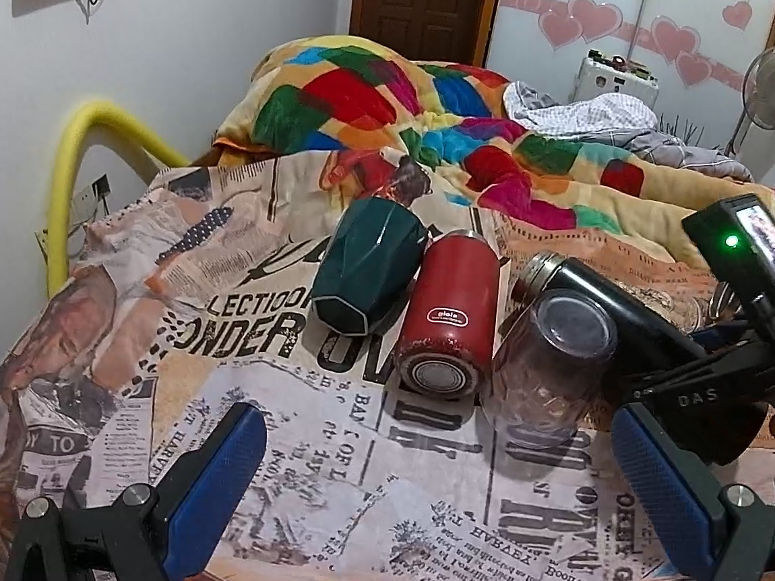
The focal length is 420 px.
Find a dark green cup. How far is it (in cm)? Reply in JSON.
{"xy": [372, 258], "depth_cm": 27.5}
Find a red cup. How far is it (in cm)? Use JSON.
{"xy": [443, 352], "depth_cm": 23.0}
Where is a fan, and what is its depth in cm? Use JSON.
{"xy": [769, 108], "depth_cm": 122.2}
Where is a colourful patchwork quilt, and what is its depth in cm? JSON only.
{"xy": [346, 96], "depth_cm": 64.8}
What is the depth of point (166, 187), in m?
0.560
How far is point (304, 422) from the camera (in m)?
0.241
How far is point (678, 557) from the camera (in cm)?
6.5
